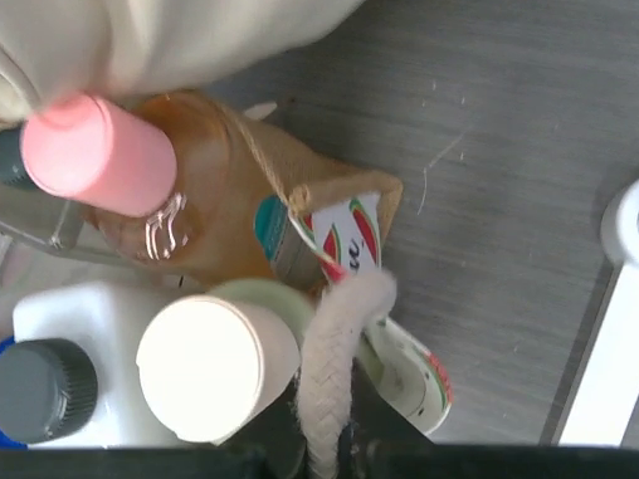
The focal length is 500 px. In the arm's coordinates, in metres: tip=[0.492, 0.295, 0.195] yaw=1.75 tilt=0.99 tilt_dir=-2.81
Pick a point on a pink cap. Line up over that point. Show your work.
Pink cap: at (92, 155)
Spot straight below the gripper: (370, 362)
Gap right in the image ≈ -0.055 m
Gap up in the image ≈ 0.056 m
Image right, in the arm's axes = (cos(yaw), sin(yaw)) = (cos(1.75), sin(1.75)) = (-0.178, 0.984)
Image up, in the arm's axes = (-sin(yaw), cos(yaw)) = (-0.984, -0.178)
Move = gap right * image right + gap up * image up = -0.055 * (-0.178, 0.984) + 0.056 * (-0.984, -0.178) = (-0.045, -0.064) m
New position = tip + move = (0.492, 0.295) + (-0.045, -0.064) = (0.447, 0.231) m
Distance to move = sqrt((-0.045)^2 + (-0.064)^2) = 0.078 m
Already lined up (within 0.02 m)? 0.078 >= 0.02, so no
